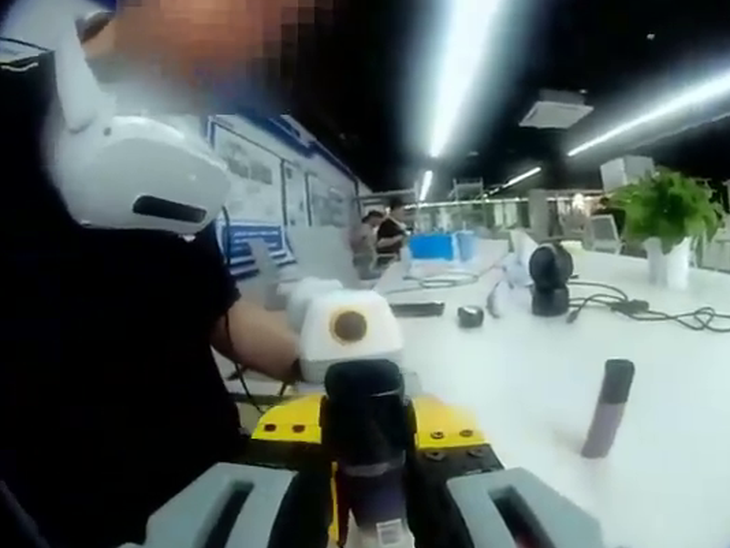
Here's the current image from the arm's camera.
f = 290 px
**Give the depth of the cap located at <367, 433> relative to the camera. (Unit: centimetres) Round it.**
about 9 centimeters

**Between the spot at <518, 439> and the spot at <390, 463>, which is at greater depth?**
the spot at <518, 439>

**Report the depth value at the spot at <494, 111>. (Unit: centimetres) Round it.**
about 319 centimeters

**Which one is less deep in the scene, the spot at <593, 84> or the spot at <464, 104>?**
the spot at <593, 84>

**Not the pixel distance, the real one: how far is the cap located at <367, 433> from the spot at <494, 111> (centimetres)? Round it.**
about 421 centimeters

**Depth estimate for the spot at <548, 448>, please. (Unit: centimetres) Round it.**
about 17 centimeters

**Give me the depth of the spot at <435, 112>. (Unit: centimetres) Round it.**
about 333 centimeters

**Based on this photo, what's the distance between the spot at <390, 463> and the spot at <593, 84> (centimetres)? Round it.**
about 389 centimeters

